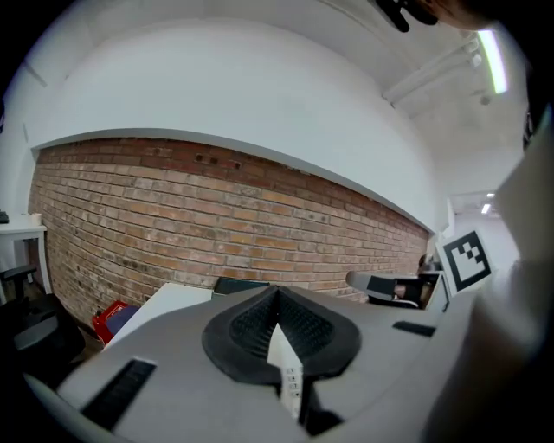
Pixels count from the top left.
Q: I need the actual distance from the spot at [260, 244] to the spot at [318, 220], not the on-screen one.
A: about 36.4cm
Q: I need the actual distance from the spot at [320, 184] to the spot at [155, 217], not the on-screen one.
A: about 90.4cm
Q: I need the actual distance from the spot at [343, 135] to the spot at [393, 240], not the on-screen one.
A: about 111.0cm
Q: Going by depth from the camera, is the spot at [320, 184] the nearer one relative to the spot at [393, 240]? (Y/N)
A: Y
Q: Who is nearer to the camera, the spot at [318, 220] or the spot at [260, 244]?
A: the spot at [260, 244]
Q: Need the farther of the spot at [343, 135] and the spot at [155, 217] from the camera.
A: the spot at [343, 135]
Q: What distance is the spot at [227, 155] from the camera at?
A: about 59.2cm
